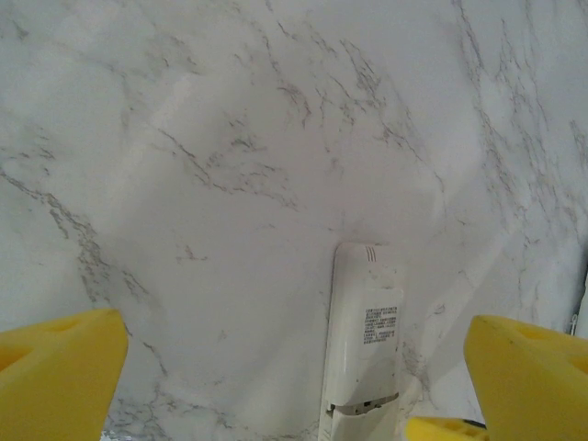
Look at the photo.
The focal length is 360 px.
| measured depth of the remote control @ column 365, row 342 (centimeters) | 21.0 |
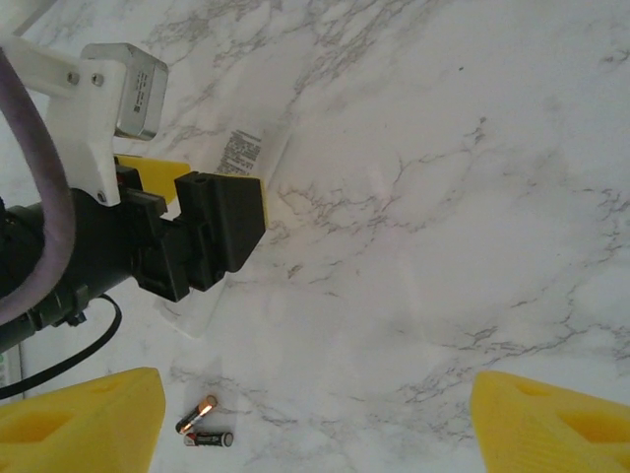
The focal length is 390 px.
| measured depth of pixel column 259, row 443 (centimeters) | 28.5 |
